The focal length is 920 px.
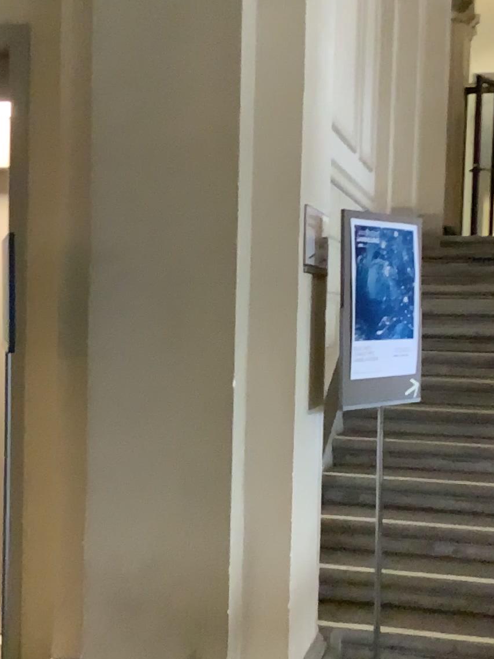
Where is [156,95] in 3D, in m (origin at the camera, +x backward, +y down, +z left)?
(-3.15, -0.80, 0.31)

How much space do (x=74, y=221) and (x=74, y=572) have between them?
1277 millimetres

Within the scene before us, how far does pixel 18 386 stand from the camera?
3797 millimetres

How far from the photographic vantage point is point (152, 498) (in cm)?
317

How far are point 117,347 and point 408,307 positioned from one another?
118 cm

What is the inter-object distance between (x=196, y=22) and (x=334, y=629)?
2476 millimetres

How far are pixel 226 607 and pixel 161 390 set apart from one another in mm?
761

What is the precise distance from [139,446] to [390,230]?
4.20 ft

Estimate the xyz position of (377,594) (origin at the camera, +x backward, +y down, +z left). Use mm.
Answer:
(-3963, 1146, -567)

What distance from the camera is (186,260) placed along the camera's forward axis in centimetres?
311

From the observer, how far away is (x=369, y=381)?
346 centimetres

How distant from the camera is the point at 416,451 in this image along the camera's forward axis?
4845mm

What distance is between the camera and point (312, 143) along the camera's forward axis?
3201mm

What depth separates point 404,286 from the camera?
11.9 feet

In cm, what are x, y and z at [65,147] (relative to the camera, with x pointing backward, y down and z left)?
(-351, -69, 68)

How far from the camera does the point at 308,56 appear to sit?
3.19m

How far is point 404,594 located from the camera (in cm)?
395
